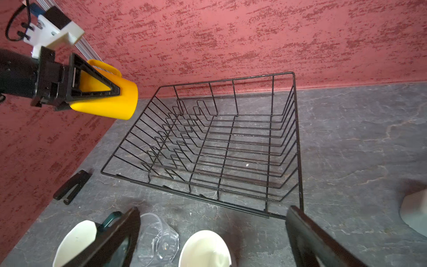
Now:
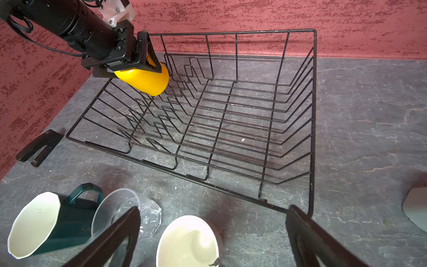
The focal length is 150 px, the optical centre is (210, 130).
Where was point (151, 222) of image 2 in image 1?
[170, 247]
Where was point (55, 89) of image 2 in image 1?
[86, 136]
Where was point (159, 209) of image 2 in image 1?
[176, 234]
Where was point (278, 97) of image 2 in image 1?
[273, 126]
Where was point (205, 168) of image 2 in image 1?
[215, 193]
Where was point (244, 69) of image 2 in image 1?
[243, 105]
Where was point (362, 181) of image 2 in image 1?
[359, 193]
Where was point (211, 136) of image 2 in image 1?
[219, 164]
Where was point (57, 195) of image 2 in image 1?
[93, 222]
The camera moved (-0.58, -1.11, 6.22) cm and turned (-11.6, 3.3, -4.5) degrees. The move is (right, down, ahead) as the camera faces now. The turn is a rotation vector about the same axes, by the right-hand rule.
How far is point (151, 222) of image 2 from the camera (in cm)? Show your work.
In image 1: (170, 247)
Lens distortion: small, but non-square pixels can throw off triangulation
Depth by eye ≈ 30.0 cm
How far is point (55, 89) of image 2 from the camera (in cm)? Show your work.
In image 1: (86, 136)
Lens distortion: small
Corrected for the turn = (86, 136) rotated by (11.6, -3.3, 4.5) degrees = (69, 94)
Parallax in x = 69 - 55 = 14 px
Pixels from centre = 69 - 210 = -141 px
Depth = (focal length * move right - pixels from centre * move ahead) / parallax = (150 * (-0.58) - (-141) * 6.22) / 14 = (-87 - (-877.02)) / 14 = 790.02 / 14 = 56.4 cm
